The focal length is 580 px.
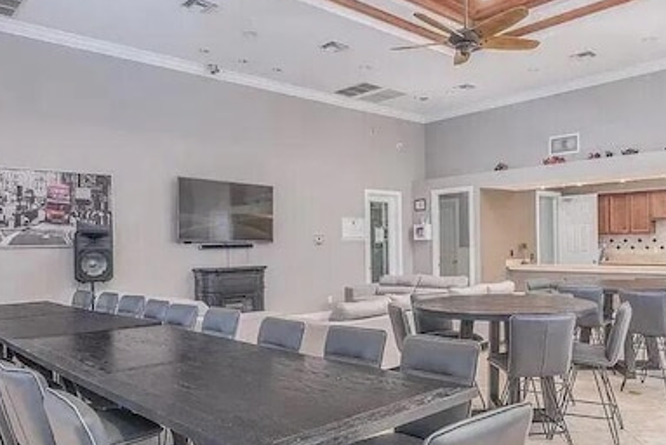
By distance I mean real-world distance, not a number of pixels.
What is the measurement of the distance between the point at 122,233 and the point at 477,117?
20.0ft

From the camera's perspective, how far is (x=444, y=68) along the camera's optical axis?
26.2ft

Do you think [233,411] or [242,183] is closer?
[233,411]

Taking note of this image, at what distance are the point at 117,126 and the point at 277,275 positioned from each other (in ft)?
9.72

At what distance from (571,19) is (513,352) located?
4.63 meters

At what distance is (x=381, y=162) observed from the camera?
10193 mm

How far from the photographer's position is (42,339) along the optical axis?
3.48 metres

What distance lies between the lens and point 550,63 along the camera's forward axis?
7.90 meters

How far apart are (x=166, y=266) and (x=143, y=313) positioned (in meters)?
2.70

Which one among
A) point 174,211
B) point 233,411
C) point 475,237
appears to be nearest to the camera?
point 233,411

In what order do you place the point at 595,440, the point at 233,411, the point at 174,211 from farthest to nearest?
1. the point at 174,211
2. the point at 595,440
3. the point at 233,411

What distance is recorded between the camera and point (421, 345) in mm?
2582

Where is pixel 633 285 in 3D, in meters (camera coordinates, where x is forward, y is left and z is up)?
(5.38, -2.90, -0.61)

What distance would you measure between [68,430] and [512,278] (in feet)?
29.5

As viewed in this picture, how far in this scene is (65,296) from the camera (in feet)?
22.5

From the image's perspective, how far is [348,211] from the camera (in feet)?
31.7

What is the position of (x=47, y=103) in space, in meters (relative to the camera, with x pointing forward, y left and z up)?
(6.84, 3.18, 1.32)

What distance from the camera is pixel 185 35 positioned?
686 centimetres

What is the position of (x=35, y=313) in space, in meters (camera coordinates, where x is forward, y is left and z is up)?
(4.91, 2.44, -0.76)

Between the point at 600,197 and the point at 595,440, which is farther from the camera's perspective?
the point at 600,197

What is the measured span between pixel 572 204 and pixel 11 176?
9.17 meters

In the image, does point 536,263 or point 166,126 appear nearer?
point 166,126

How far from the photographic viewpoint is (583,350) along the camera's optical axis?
3.87 meters
